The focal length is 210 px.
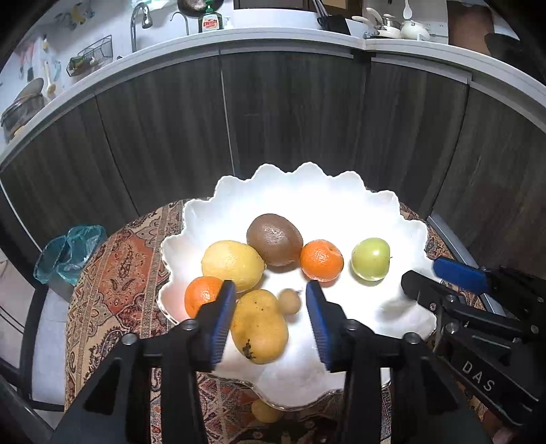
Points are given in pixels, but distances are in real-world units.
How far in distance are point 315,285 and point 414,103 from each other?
527mm

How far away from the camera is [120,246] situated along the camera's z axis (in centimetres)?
27.9

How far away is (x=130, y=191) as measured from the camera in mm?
631

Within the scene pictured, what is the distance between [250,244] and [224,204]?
0.252 feet

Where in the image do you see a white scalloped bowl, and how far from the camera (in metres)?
(307, 172), 0.290 metres

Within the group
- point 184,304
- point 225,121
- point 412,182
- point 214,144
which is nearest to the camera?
point 184,304

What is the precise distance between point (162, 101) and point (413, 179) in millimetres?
720

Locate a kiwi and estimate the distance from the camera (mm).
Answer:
(274, 239), 217 mm

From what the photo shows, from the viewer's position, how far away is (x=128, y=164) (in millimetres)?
562

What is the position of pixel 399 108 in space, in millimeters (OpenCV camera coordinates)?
(341, -326, 408)

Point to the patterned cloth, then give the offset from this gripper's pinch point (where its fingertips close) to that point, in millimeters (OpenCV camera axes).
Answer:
(119, 273), offset (-218, 24, 112)

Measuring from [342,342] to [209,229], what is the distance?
21.2 cm

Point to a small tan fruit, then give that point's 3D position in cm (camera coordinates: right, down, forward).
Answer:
[290, 300], at (1.6, 5.4, 16.1)

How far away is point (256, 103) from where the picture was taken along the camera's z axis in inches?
20.93

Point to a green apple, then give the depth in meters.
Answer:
(371, 259), 0.200 meters

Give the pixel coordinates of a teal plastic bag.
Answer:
[70, 252]

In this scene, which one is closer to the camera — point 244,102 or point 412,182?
point 412,182

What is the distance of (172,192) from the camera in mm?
680

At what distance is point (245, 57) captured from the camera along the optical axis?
0.43 m

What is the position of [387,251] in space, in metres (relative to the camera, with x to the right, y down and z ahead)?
(0.126, 0.021, 0.201)

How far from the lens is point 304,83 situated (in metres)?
0.51

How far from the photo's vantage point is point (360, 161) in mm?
678

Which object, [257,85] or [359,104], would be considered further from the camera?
[359,104]
